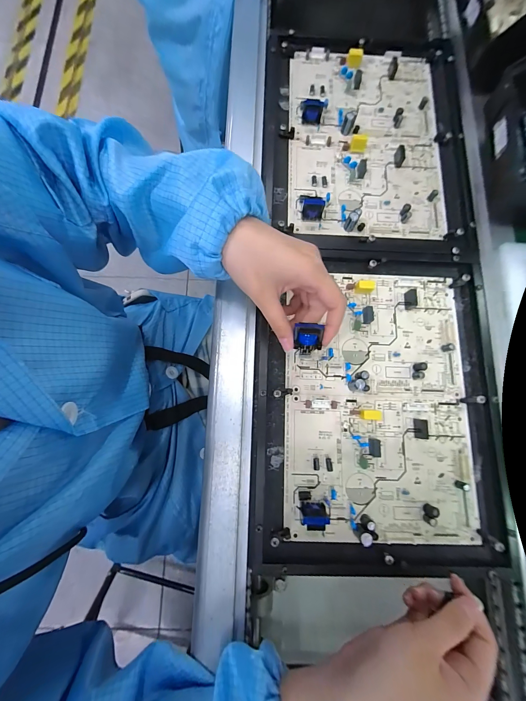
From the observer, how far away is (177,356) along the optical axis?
43.5cm

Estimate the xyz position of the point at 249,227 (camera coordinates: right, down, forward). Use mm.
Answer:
(-11, -98, 220)

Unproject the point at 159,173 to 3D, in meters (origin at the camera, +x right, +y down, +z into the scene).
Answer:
(-0.087, -0.149, 0.233)

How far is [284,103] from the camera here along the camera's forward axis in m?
0.380

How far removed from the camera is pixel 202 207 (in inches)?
7.99

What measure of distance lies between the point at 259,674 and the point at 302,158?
521 millimetres

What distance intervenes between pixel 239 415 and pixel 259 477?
0.066m

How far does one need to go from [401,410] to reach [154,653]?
32.0 cm

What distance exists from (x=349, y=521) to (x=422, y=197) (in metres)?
0.396

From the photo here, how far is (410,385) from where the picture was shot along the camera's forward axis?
0.309 m

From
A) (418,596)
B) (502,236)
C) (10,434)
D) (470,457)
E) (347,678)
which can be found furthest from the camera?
(502,236)

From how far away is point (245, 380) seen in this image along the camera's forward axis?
11.94 inches

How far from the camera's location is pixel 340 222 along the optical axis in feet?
1.137

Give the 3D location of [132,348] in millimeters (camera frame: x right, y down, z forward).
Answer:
(-152, -2, 322)

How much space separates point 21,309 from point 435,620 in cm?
37.9

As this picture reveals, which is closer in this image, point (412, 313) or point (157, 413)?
point (412, 313)

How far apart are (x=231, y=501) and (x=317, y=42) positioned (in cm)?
60.4

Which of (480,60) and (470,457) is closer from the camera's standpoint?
(470,457)

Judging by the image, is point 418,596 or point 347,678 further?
point 418,596

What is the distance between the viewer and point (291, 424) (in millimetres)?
299

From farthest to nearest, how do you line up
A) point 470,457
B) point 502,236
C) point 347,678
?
point 502,236 → point 470,457 → point 347,678

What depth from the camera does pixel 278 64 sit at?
0.392 meters

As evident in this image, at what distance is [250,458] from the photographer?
0.292 meters
